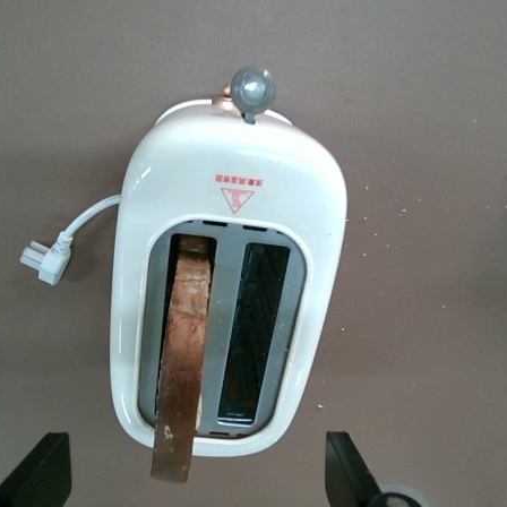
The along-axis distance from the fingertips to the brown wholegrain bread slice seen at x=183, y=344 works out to 1.3 inches.
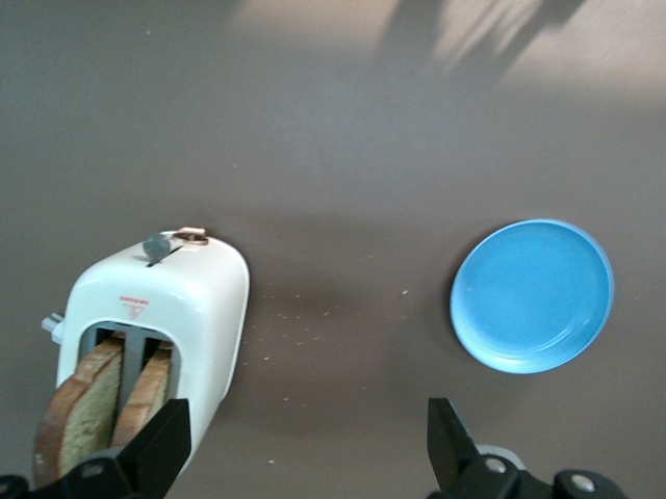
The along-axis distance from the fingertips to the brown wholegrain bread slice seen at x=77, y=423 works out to 5.3 inches.
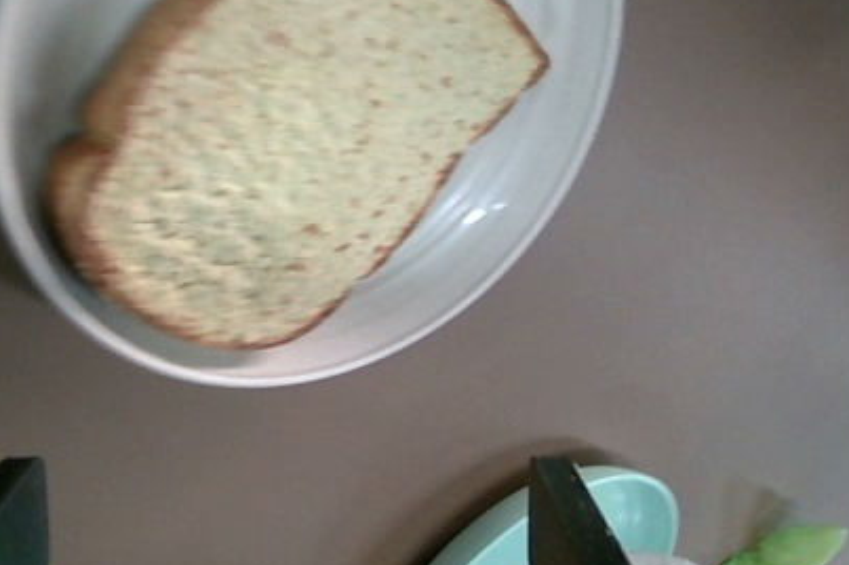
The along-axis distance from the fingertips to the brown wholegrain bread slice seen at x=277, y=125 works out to 3.1 inches.
